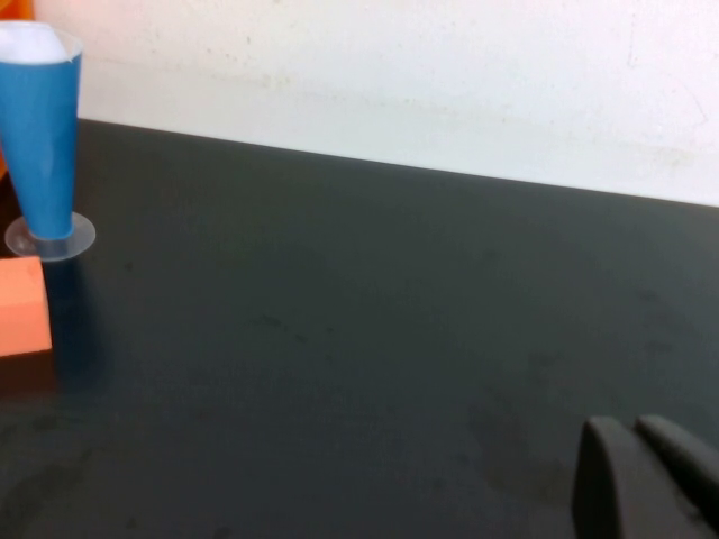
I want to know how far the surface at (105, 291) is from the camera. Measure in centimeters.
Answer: About 42.0 cm
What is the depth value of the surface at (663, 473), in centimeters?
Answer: About 9.5 cm
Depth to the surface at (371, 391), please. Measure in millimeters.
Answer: About 398 mm
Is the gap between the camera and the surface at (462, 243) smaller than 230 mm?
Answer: No
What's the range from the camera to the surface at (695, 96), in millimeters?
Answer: About 571 mm
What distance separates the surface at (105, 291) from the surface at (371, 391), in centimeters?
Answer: About 17.4 cm
